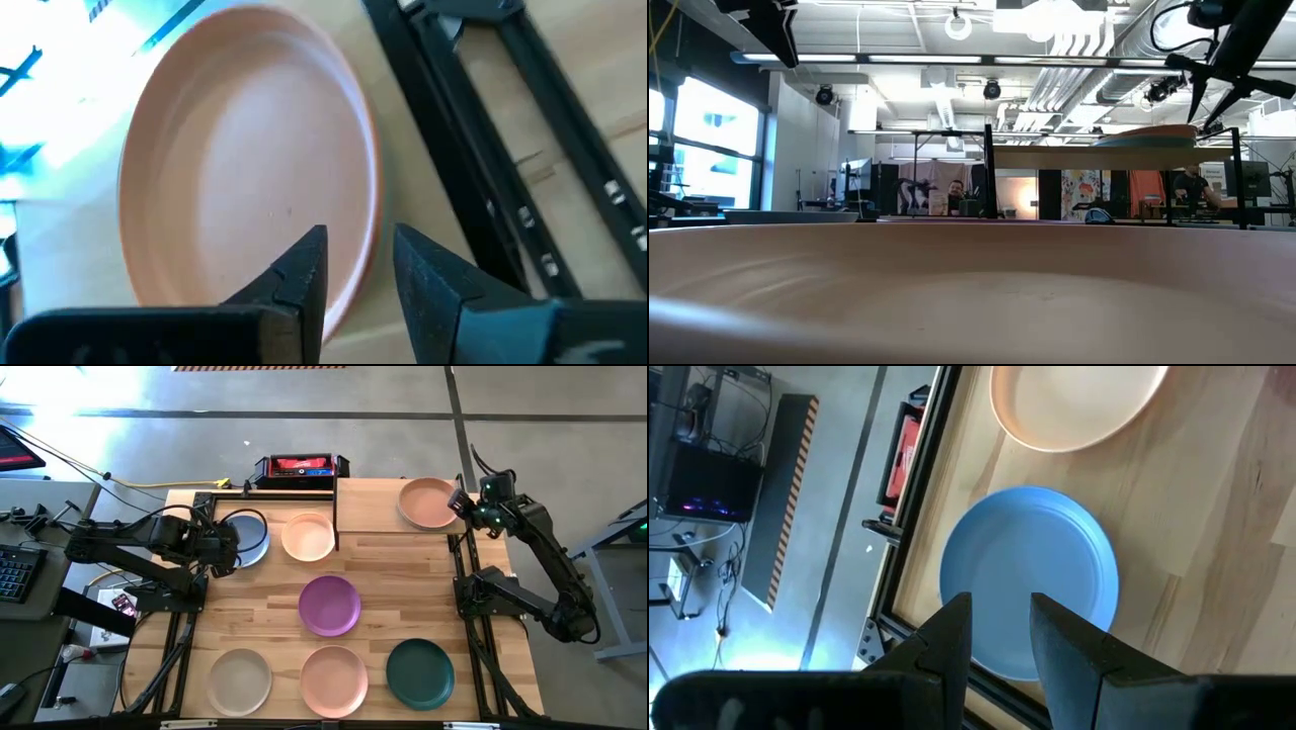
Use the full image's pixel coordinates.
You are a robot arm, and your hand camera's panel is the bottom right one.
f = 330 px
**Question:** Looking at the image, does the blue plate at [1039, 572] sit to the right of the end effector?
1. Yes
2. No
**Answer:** 1. Yes

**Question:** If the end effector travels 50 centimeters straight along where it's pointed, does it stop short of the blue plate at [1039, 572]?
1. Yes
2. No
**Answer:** 2. No

